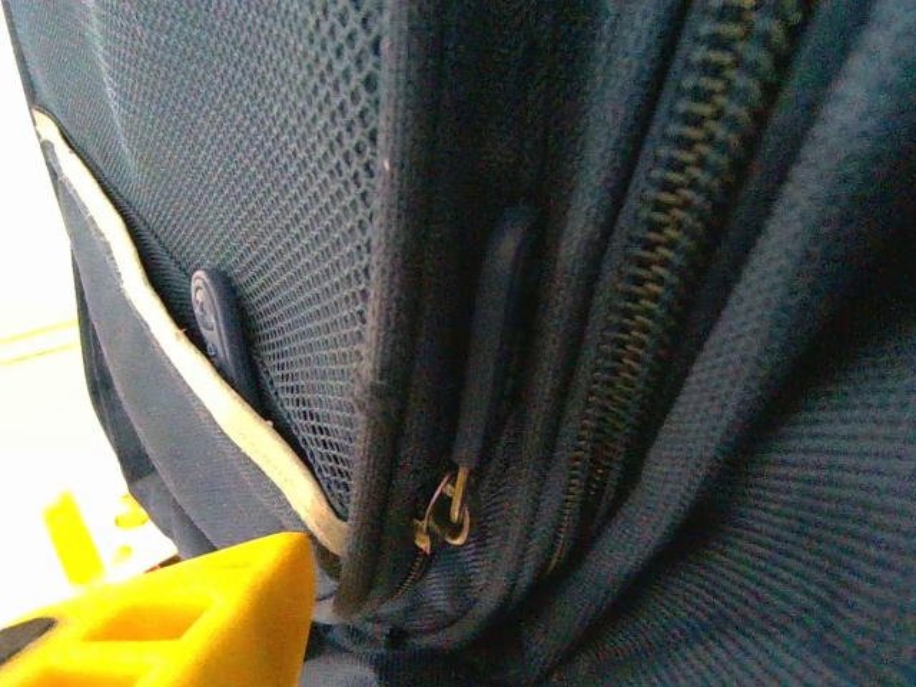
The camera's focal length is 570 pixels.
> Is the straight-line distance between the gripper's fingertips and the zipper track seen at column 736, row 63 at most 6 centimetres? Return a boolean.
False
> Is the backpack seen at column 513, row 299 found to the left or right of the zipper track seen at column 736, row 63 in this wrist-cam image?
Left.
> Tell me whether the zipper track seen at column 736, row 63 needs to go down or up in the image to reach the backpack seen at column 513, row 299.
Down.
